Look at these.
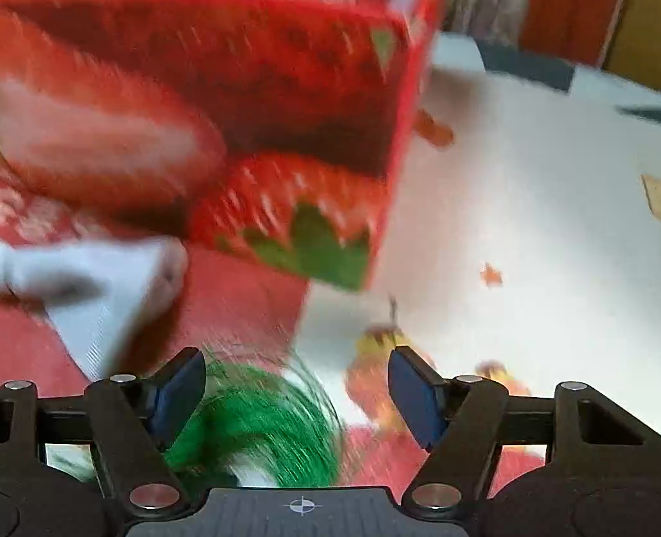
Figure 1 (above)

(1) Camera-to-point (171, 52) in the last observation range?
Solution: ~5.6 inches
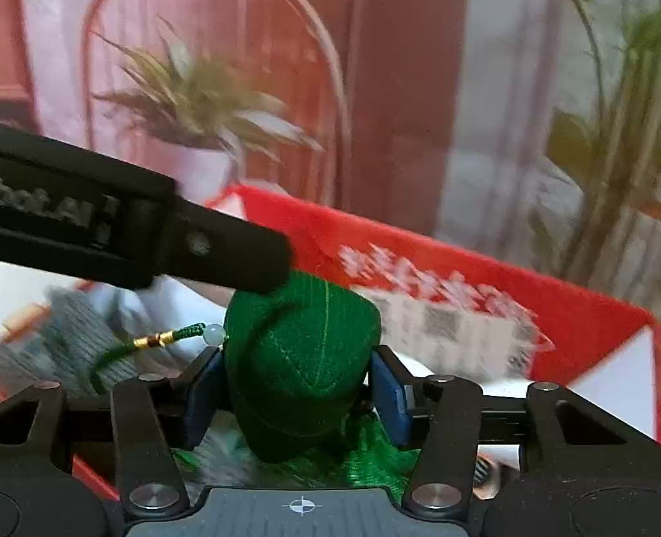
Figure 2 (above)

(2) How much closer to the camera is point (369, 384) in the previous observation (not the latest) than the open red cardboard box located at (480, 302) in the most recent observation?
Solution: 4.3 inches
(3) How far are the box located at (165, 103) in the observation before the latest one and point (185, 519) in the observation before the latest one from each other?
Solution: ~5.8 inches
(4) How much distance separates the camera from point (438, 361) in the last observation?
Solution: ~13.3 inches
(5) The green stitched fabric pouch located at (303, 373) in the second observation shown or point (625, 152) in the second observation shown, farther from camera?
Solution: point (625, 152) in the second observation shown
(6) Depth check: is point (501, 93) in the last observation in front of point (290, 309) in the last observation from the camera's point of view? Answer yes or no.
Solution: no
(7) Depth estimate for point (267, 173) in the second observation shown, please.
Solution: ~22.5 inches
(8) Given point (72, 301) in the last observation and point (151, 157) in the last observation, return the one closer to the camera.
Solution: point (72, 301) in the last observation
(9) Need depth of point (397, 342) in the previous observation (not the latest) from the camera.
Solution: ~8.1 inches
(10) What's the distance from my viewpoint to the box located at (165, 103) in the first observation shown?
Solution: ~6.3 inches
